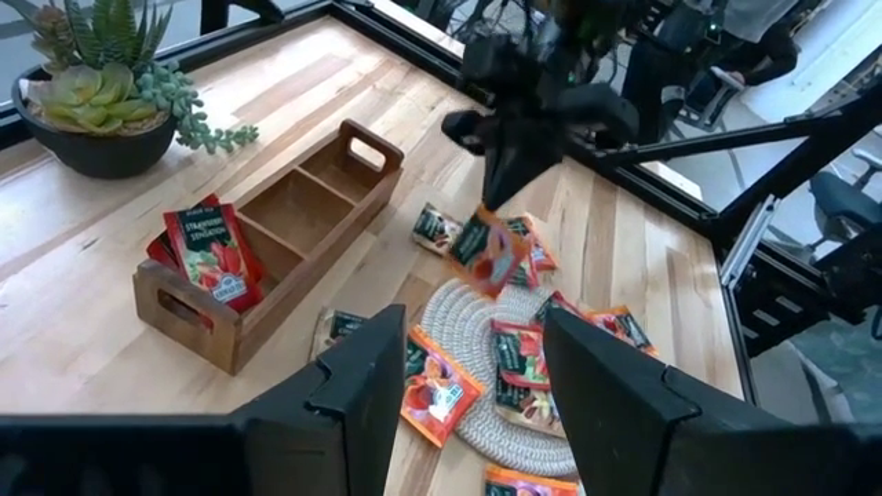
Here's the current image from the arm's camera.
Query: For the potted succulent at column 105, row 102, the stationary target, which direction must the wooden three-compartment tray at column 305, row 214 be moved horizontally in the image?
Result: left
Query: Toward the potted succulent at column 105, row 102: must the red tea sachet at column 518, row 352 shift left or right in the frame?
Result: left
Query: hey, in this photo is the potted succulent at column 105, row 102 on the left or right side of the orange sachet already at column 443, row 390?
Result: left
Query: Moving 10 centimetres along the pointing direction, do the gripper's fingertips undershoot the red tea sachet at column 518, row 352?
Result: yes
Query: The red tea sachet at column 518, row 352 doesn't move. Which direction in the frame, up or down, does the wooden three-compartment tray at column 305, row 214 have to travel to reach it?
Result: down
